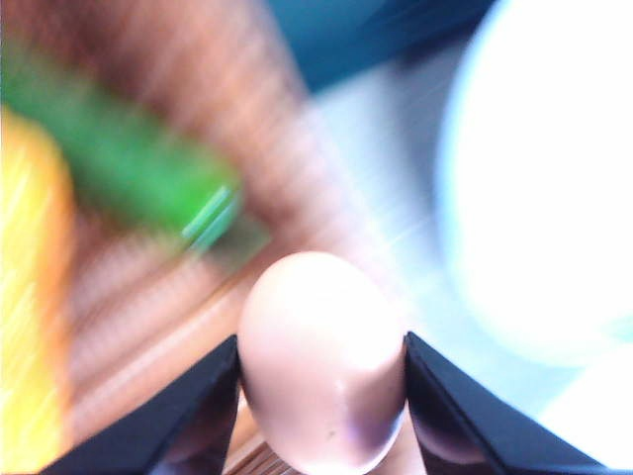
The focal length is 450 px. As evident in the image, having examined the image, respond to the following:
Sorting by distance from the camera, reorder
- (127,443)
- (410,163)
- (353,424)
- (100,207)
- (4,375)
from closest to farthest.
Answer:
(127,443), (353,424), (4,375), (100,207), (410,163)

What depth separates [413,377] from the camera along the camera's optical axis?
109mm

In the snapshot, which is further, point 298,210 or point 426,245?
point 426,245

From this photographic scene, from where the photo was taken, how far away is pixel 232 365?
108 millimetres

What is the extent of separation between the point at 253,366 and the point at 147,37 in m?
0.139

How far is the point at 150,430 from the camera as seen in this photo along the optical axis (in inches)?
3.06

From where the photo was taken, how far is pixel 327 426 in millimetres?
100

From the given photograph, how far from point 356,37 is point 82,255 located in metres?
0.175

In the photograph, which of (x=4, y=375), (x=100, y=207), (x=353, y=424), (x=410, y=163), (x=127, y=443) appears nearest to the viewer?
(x=127, y=443)

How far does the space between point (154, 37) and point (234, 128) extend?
0.160 ft

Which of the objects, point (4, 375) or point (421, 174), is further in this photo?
point (421, 174)

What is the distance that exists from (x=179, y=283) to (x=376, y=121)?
5.27 inches

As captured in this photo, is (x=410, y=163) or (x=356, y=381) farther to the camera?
(x=410, y=163)

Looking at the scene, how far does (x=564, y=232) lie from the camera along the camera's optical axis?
270mm

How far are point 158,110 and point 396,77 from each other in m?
0.130

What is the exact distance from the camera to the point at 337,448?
0.101m

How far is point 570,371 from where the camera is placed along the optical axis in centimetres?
27.6

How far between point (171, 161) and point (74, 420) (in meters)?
0.118

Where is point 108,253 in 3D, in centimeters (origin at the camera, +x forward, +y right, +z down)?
(19.8, -9.7, 0.7)

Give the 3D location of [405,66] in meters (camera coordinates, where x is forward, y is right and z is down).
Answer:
(0.253, 0.042, -0.095)

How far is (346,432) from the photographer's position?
100 millimetres

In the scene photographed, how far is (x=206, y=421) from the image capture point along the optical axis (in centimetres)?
9.3

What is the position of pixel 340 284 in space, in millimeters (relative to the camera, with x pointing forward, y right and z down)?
(112, 3, 12)
